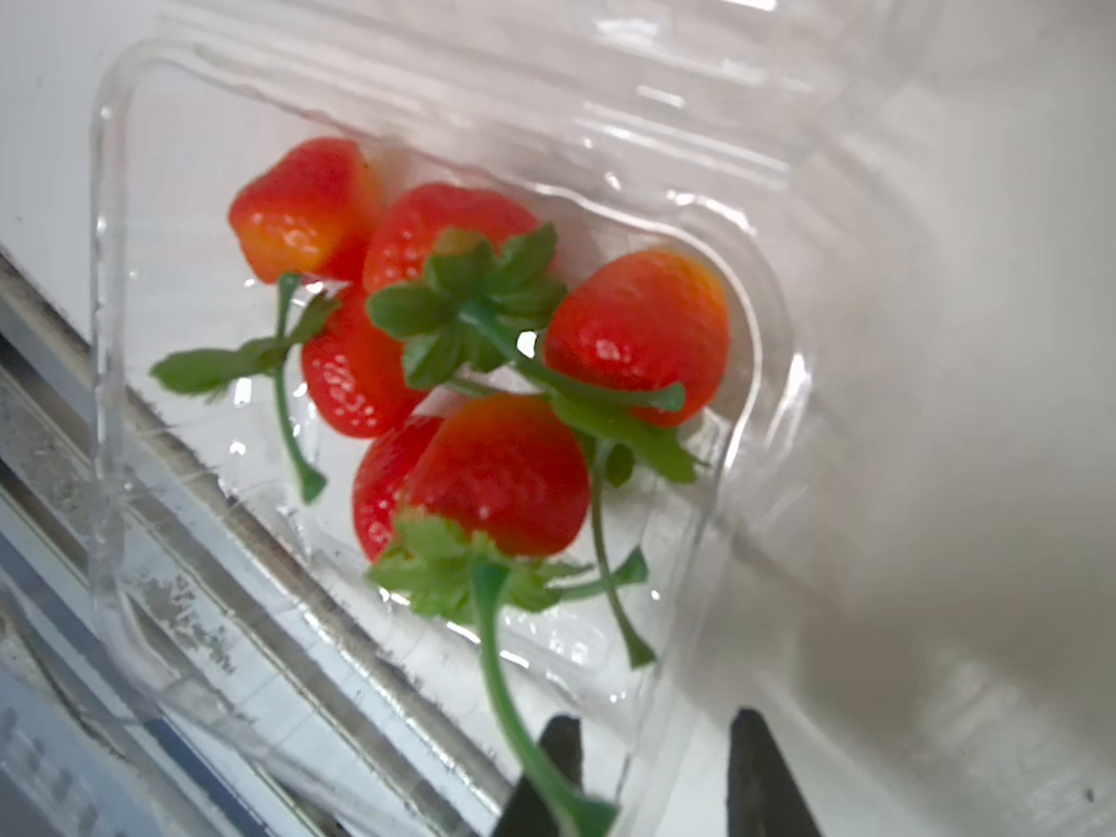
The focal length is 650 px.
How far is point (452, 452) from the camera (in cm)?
8.7
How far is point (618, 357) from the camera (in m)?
0.085
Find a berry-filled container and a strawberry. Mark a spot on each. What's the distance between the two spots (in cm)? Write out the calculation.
Berry-filled container: at (501, 243), depth ≈ 9.4 cm
Strawberry: at (306, 211), depth ≈ 9.9 cm
Offset in the image plane ≈ 3.1 cm
Depth offset = 9.9 − 9.4 = 0.5 cm
Distance = √(offset in the image plane² + depth offset²) = √(3.1² + 0.5²) = 3.1 cm
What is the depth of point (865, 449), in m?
0.097
